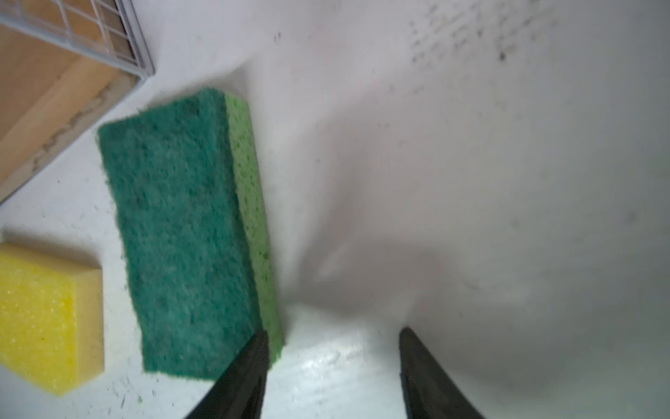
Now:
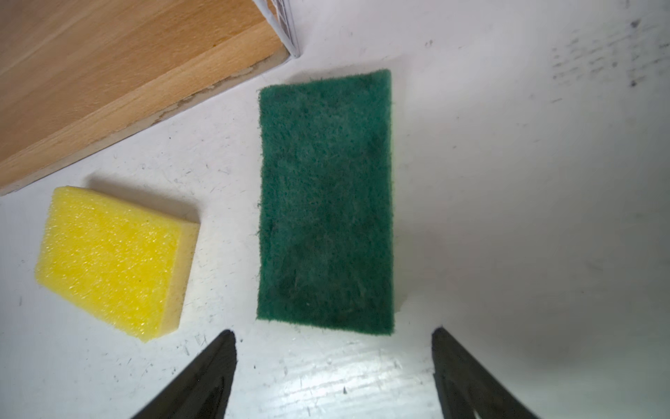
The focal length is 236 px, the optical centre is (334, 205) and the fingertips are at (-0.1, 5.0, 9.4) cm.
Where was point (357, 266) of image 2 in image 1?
[216, 315]
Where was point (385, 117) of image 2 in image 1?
[214, 145]
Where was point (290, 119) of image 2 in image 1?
[132, 159]
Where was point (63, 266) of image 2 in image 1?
out of view
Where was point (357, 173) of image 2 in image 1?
[200, 213]
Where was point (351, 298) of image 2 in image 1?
[216, 348]
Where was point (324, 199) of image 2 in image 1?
[177, 245]
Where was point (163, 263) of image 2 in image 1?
[60, 319]
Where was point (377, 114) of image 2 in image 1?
[208, 142]
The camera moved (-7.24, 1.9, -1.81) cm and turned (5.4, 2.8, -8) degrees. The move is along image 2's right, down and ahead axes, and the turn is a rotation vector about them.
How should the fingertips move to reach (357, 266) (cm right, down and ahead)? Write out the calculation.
Match in image 1: (216, 315)
Lens distortion: small
Corrected for the turn = (216, 315) rotated by (-5.4, -2.8, 8) degrees = (178, 327)
Parallax in x = 178 - 357 = -179 px
Pixels from centre = 178 - 334 = -156 px
Depth = (focal length × move right - pixels from centre × move ahead) / parallax = (236 × (-7.24) - (-156) × (-1.81)) / (-179) = (-1708.64 - 282.36) / (-179) = -1991 / (-179) = 11.1 cm
Right of the camera ≈ 1.1 cm
Down from the camera ≈ 2.7 cm
Offset = (right, down, depth) - fingertips = (1.1, 2.7, 11.1) - (-0.1, 5.0, 9.4) = (1.2, -2.3, 1.7) cm
Between the fingers? no
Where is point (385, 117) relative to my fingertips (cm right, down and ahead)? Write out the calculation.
Match in image 1: (214, 145)
Lens distortion: small
Corrected for the turn = (214, 145) rotated by (-5.4, -2.8, 8) degrees = (210, 150)
Parallax in x = 210 - 385 = -175 px
Pixels from centre = 210 - 334 = -124 px
Depth = (focal length × move right - pixels from centre × move ahead) / parallax = (236 × (-7.24) - (-124) × (-1.81)) / (-175) = (-1708.64 - 224.44) / (-175) = -1933.08 / (-175) = 11.0 cm
Right of the camera ≈ 2.4 cm
Down from the camera ≈ -3.9 cm
Offset = (right, down, depth) - fingertips = (2.4, -3.9, 11.0) - (-0.1, 5.0, 9.4) = (2.5, -8.9, 1.6) cm
Between the fingers? no
